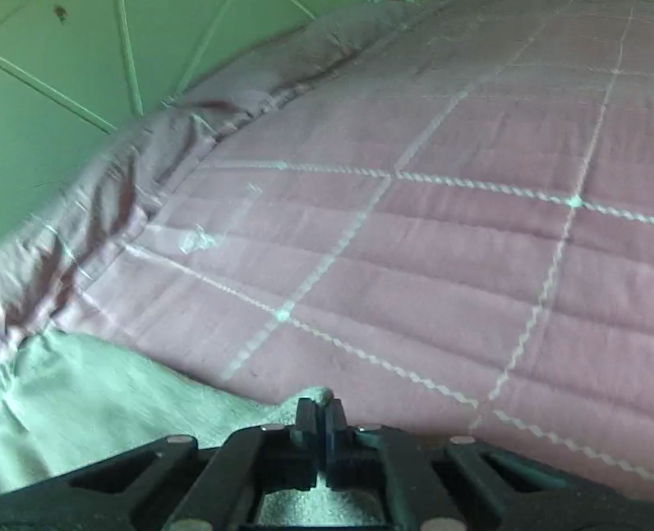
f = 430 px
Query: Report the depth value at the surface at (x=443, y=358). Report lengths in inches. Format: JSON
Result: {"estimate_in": 8.4}
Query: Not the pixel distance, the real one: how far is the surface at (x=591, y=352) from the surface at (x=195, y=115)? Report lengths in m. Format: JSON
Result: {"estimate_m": 0.652}
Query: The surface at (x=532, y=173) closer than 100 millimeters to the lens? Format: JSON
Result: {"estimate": false}
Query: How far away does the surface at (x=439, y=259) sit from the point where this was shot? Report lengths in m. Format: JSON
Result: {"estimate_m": 0.265}
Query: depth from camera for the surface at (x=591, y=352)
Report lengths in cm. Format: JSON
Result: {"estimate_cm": 17.7}
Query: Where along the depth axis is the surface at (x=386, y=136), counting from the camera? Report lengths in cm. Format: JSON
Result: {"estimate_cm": 40.7}
